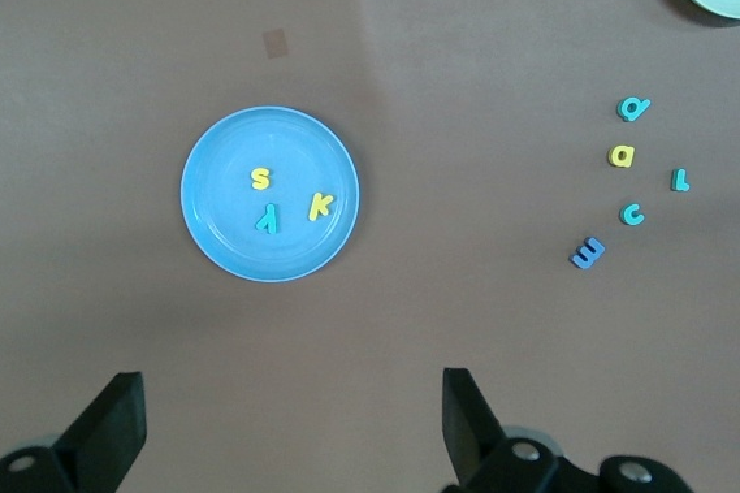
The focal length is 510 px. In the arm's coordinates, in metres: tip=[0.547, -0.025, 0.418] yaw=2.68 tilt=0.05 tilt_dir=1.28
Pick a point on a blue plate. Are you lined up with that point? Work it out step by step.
Blue plate: at (273, 225)
Where the gripper would land: (315, 191)
Gap right in the picture: about -0.049 m
Gap up in the picture: about -0.038 m
Picture right, in the arm's axes = (cos(yaw), sin(yaw)) = (cos(2.68), sin(2.68)) = (-0.895, 0.445)
Picture up, in the arm's axes = (-sin(yaw), cos(yaw)) = (-0.445, -0.895)
Move = gap right * picture right + gap up * picture up = -0.049 * (-0.895, 0.445) + (-0.038) * (-0.445, -0.895) = (0.061, 0.012) m
Target = tip + move = (0.547, -0.025) + (0.061, 0.012) = (0.608, -0.013) m
Length of the move = sqrt(0.061^2 + 0.012^2) = 0.062 m
Lined up (within 0.02 m)? 0.062 >= 0.02, so no
